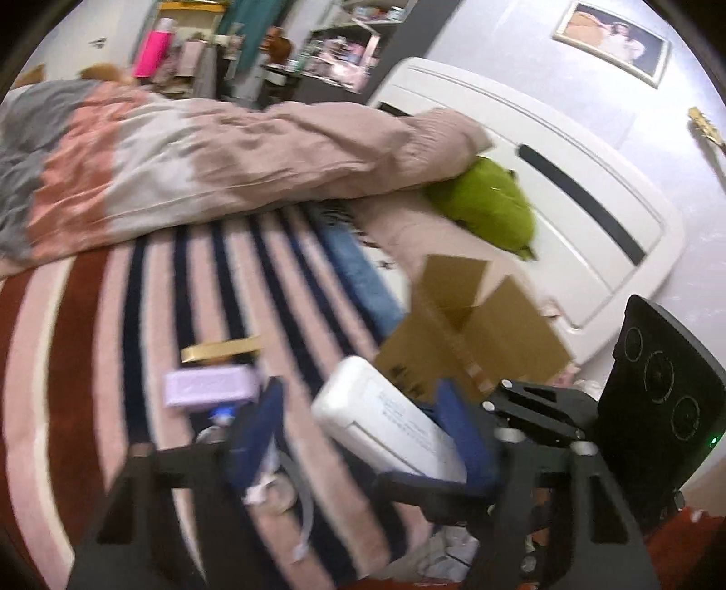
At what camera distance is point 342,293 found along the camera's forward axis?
45.2cm

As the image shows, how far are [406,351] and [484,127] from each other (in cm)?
93.0

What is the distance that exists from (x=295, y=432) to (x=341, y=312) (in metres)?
0.20

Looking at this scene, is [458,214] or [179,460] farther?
[458,214]

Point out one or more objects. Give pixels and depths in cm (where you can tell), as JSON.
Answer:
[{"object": "open cardboard box", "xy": [477, 336], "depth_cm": 38.2}, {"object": "white headboard", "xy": [567, 190], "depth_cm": 60.5}, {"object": "green plush", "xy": [490, 204], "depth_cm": 62.9}, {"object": "white case", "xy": [386, 422]}, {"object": "purple box", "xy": [209, 385], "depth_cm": 23.1}, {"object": "bunched duvet", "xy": [227, 172], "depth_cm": 37.7}]

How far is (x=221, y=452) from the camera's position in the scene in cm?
7.1

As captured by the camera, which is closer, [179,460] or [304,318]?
[179,460]

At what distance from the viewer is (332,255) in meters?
0.51

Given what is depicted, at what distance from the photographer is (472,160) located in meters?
0.63

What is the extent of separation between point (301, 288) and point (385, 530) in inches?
13.64

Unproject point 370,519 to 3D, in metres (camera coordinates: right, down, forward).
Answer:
(0.008, 0.216, 0.224)

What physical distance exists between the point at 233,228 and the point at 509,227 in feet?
2.11

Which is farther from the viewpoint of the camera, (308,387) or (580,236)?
(580,236)

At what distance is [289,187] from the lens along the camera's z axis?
0.44 meters

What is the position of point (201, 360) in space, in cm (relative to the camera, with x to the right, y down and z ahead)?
(-17.1, 5.7, 25.9)

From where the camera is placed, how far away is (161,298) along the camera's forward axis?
29.0 cm

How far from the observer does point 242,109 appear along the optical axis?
533 mm

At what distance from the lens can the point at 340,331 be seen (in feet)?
1.29
